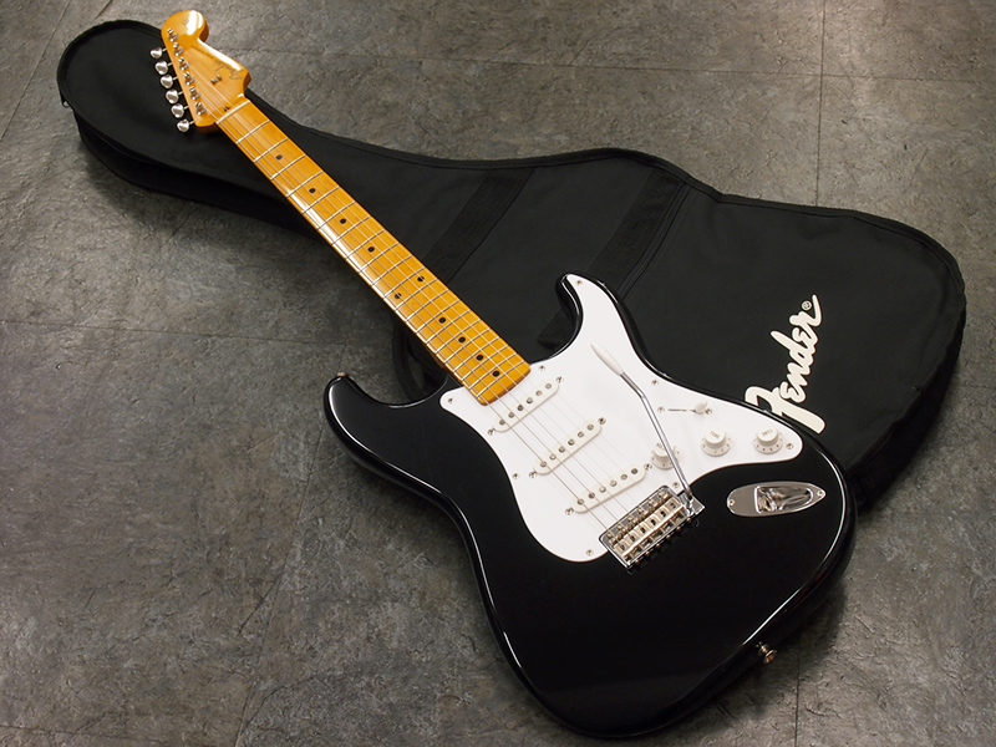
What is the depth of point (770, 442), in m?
1.493
